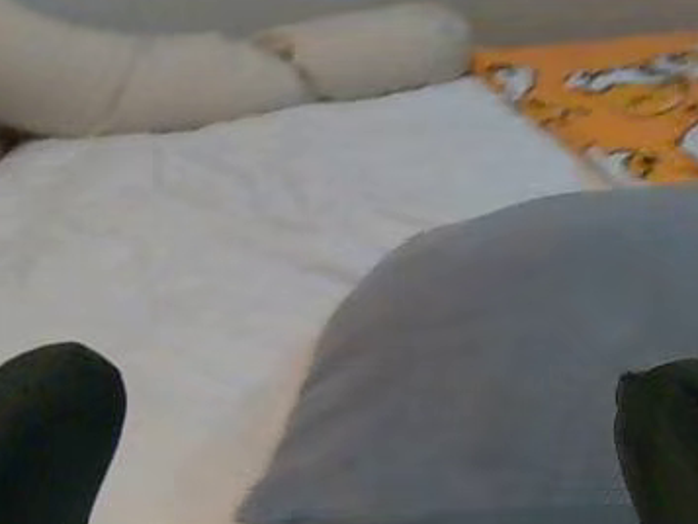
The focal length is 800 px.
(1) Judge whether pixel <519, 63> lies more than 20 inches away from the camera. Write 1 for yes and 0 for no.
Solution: 1
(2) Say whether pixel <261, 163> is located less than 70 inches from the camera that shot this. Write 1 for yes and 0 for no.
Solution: 1
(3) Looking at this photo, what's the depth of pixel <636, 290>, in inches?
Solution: 12.0 inches.
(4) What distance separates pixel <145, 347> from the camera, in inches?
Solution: 21.9 inches.
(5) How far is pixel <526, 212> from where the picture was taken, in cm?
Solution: 37.0 centimeters.
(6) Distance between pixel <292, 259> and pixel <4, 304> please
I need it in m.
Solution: 0.240 meters.
